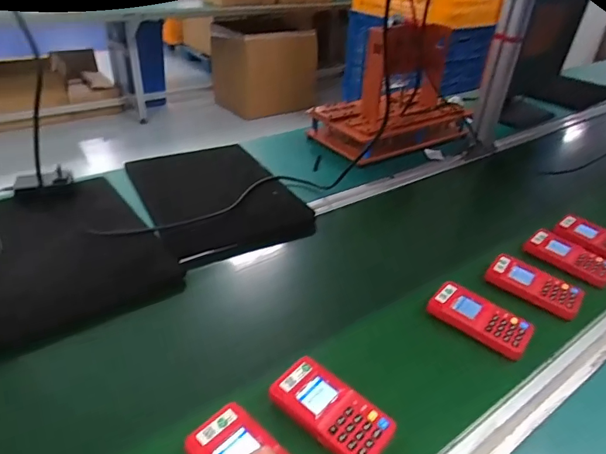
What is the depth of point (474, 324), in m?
0.58
